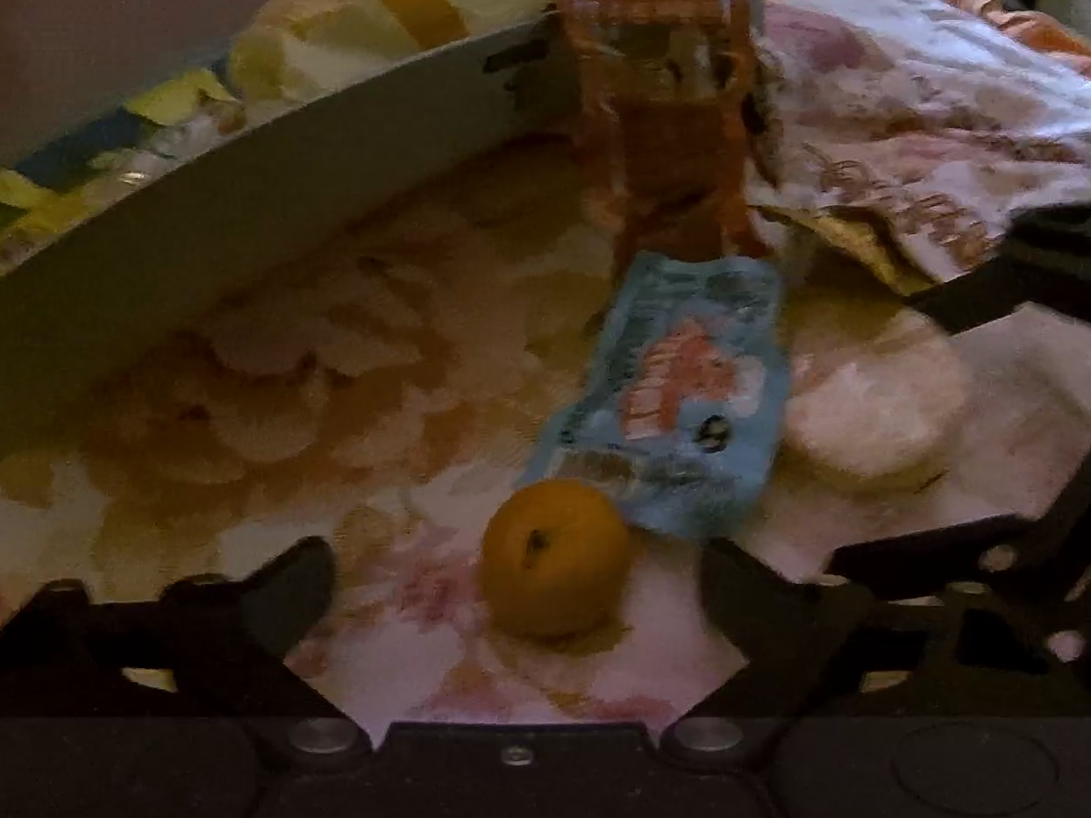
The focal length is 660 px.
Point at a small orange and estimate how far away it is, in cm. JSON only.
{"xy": [556, 558], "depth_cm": 13.8}
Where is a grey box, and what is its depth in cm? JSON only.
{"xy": [230, 241], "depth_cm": 13.4}
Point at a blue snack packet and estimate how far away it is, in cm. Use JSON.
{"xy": [677, 399], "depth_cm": 16.8}
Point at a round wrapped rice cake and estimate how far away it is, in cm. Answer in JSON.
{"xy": [874, 399], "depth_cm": 15.7}
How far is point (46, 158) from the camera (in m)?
0.267
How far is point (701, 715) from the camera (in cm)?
6.3
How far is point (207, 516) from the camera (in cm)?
17.1
